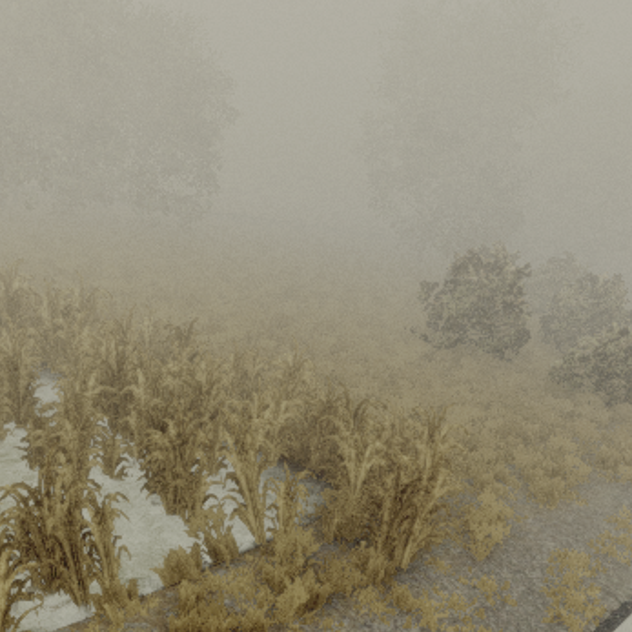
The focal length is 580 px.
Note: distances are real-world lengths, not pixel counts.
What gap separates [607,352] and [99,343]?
14135 millimetres

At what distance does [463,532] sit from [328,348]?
848 centimetres

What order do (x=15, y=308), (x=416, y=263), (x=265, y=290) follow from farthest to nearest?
(x=416, y=263) → (x=265, y=290) → (x=15, y=308)

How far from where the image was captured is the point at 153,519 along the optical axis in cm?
828

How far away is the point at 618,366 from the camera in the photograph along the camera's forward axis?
17712 millimetres

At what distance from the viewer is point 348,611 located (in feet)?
21.8

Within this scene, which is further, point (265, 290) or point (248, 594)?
point (265, 290)

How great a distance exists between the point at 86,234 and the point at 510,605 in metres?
29.5

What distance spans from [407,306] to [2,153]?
66.0 ft

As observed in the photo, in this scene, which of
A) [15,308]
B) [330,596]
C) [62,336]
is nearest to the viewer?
[330,596]

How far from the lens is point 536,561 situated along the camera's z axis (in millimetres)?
8741

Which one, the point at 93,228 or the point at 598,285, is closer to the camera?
the point at 598,285

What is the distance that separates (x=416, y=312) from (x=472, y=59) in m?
21.6

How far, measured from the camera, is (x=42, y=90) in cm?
2898

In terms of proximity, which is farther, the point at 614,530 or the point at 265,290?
the point at 265,290

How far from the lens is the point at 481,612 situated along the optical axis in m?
7.09

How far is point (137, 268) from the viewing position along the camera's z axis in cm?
2426

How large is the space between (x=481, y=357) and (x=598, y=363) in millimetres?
3369

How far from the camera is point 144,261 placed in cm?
2489
